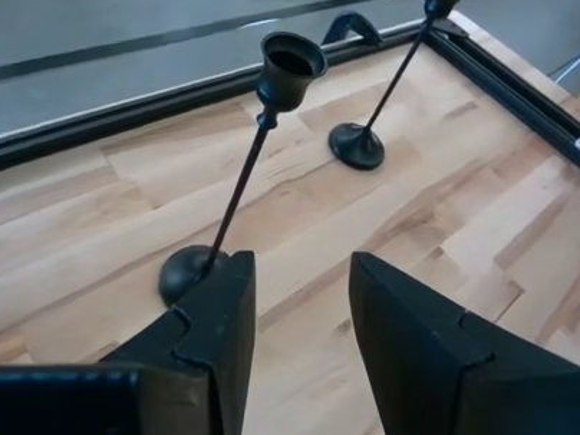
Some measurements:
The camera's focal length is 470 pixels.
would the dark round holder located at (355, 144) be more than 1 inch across Yes
